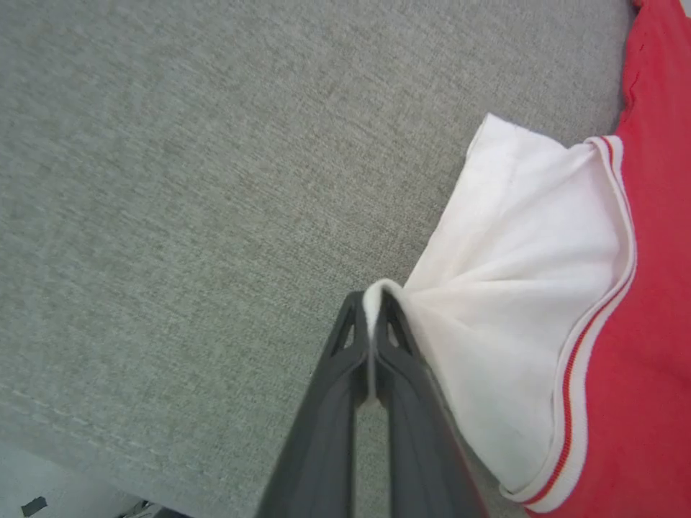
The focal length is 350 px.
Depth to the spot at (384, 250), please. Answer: Roughly 12.5 centimeters.
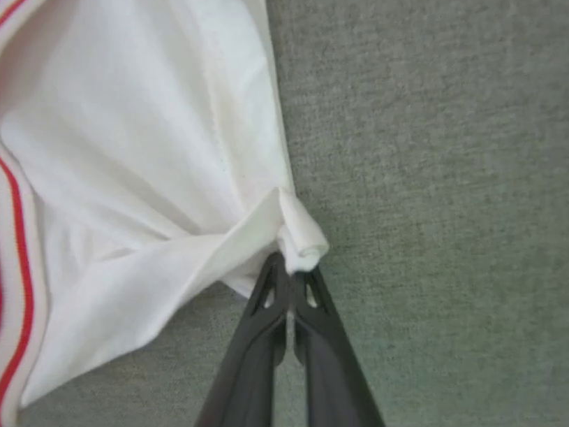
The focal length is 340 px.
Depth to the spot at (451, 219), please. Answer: Roughly 10.4 centimeters.
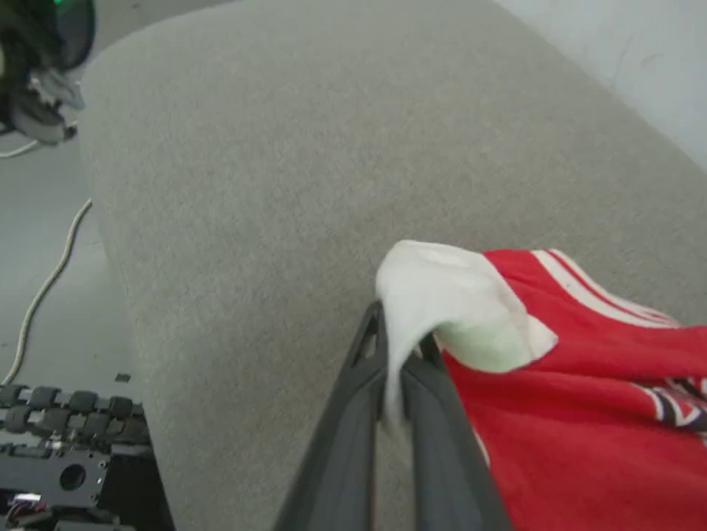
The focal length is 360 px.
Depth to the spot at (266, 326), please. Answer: Roughly 20.5 centimeters.
